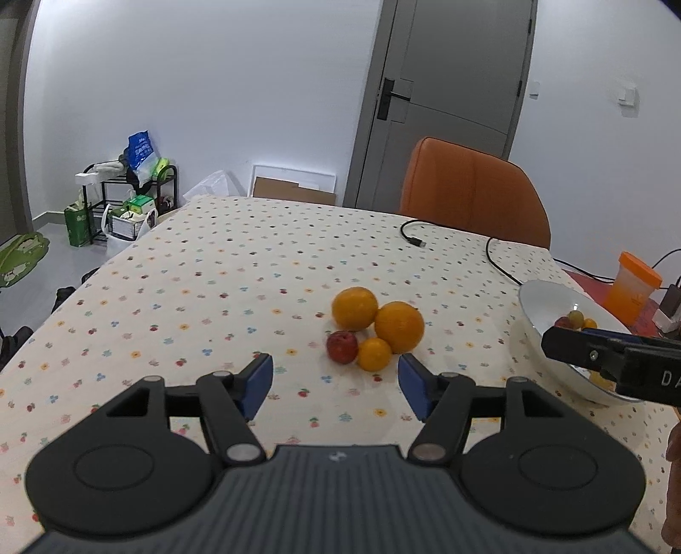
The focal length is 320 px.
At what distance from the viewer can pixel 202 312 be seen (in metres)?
0.252

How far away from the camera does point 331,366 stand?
8.99 inches

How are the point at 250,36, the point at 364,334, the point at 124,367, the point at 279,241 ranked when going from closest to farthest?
the point at 124,367, the point at 364,334, the point at 279,241, the point at 250,36

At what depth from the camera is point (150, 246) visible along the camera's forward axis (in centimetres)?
32.5

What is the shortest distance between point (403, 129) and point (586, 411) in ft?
5.358

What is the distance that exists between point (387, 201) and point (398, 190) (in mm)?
92

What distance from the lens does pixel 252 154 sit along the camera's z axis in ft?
5.290

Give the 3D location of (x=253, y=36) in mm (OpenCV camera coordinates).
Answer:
(-449, -1323, 1261)

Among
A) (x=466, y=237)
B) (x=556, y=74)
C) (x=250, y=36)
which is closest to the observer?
(x=466, y=237)

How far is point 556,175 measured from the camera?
115.0 centimetres

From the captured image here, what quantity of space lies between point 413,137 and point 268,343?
5.349ft

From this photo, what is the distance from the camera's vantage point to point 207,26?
1.202 m

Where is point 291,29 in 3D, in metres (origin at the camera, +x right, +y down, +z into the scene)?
(-0.243, -1.340, 1.251)

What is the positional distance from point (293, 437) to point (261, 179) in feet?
5.392

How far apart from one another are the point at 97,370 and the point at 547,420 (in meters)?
0.250

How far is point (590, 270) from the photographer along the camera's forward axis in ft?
3.032

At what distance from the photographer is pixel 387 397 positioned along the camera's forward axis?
0.210m

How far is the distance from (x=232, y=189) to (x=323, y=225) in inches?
50.50

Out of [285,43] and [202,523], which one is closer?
[202,523]

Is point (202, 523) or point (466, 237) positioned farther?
point (466, 237)

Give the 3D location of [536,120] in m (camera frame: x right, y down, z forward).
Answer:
(1.056, -0.869, 1.270)

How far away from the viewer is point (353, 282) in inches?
13.26

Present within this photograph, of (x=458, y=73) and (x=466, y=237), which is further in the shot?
(x=458, y=73)
